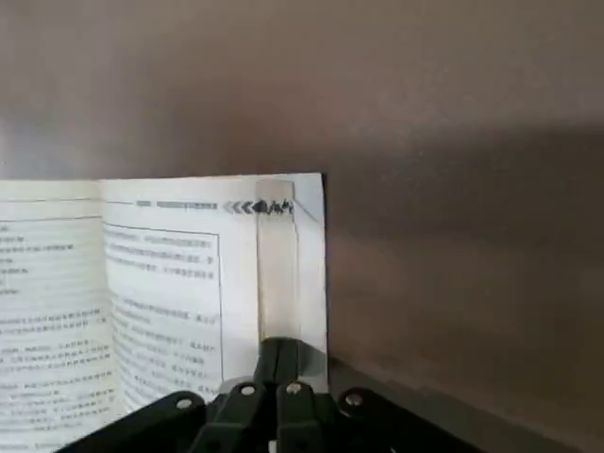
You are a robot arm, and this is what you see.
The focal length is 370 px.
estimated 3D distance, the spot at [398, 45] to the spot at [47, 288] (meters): 0.195
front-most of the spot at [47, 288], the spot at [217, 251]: spot at [217, 251]
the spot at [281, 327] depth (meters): 0.141
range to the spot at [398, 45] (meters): 0.110
